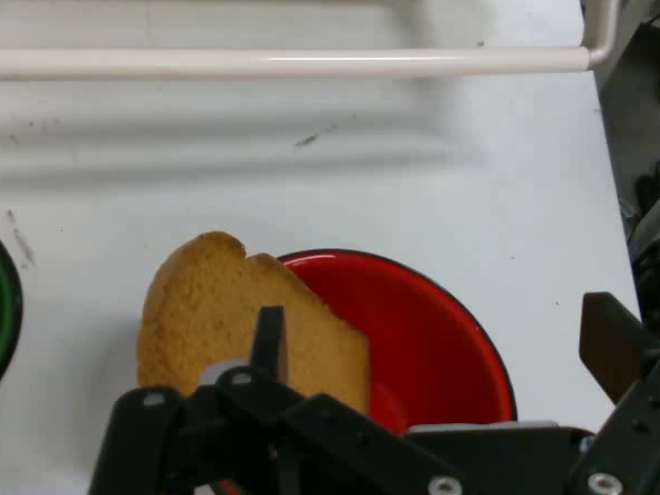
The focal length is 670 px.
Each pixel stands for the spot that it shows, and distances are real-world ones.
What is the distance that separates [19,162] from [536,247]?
338mm

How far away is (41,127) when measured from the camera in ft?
1.416

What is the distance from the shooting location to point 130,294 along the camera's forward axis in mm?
372

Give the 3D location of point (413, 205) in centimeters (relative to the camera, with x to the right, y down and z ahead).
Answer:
(5.7, -2.9, 46.0)

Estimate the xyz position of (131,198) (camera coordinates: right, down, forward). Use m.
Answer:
(-0.122, -0.030, 0.412)

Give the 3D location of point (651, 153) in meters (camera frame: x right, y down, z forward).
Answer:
(0.737, -0.216, 1.557)

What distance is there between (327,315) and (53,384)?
13.9 centimetres

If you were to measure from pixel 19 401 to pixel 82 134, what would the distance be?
0.608ft

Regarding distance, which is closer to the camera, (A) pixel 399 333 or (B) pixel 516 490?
(B) pixel 516 490

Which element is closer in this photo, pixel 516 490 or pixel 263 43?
pixel 516 490

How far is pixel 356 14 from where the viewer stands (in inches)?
22.92

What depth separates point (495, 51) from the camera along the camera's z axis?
15.20 inches

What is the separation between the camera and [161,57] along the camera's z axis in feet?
1.068

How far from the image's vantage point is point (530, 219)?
475 millimetres

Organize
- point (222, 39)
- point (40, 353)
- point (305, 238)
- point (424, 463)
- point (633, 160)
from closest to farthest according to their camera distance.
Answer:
1. point (424, 463)
2. point (40, 353)
3. point (305, 238)
4. point (222, 39)
5. point (633, 160)

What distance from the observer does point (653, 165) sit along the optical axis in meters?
1.531

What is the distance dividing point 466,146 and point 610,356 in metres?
0.361

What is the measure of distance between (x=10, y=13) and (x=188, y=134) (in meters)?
0.170

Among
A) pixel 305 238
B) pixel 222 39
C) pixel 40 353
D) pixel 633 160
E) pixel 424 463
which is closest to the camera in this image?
pixel 424 463

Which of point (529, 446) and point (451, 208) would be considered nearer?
point (529, 446)

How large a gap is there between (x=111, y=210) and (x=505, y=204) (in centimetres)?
26.8

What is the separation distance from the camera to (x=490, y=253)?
44.8 cm

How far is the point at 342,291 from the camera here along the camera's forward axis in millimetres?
351
